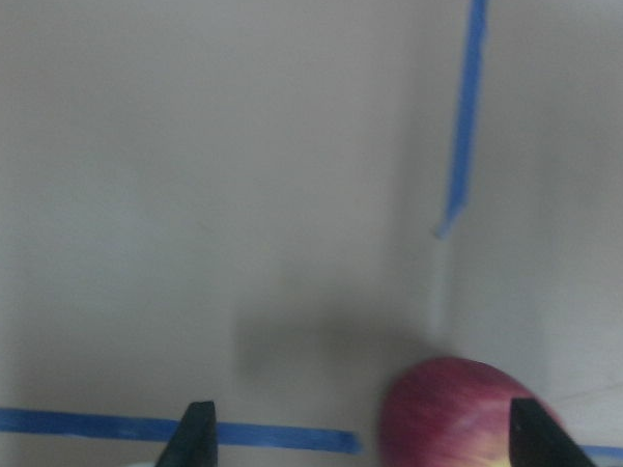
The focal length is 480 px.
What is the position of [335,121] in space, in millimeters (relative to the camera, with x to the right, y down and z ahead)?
(11, -53, 227)

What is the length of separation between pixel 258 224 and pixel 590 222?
172 millimetres

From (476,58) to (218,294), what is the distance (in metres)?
0.170

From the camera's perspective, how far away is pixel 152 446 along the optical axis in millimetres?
219

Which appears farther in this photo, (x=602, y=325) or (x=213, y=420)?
(x=602, y=325)

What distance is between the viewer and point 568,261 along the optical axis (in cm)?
24.7

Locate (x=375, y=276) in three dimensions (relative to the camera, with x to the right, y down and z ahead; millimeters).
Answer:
(31, 21, 232)

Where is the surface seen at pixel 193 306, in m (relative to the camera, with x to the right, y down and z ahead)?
(-0.054, 0.033, 0.220)

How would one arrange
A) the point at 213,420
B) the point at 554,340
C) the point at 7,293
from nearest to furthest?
the point at 213,420 < the point at 7,293 < the point at 554,340

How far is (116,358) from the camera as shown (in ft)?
0.708

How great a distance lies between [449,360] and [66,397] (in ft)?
0.579

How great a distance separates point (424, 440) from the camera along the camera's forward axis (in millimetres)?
206

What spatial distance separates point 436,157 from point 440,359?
0.100m

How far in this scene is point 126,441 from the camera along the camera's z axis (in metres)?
0.217

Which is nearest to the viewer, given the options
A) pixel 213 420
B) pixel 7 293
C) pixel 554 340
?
pixel 213 420

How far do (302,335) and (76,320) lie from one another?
0.330ft

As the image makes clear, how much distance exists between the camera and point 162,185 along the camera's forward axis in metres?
0.217

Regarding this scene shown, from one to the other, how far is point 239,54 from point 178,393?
0.515ft

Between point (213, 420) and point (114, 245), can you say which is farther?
point (114, 245)

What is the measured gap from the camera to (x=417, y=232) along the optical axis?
0.235 m

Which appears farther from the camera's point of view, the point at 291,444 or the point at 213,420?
the point at 291,444

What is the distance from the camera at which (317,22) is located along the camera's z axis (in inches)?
8.85

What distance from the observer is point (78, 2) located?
8.25 inches
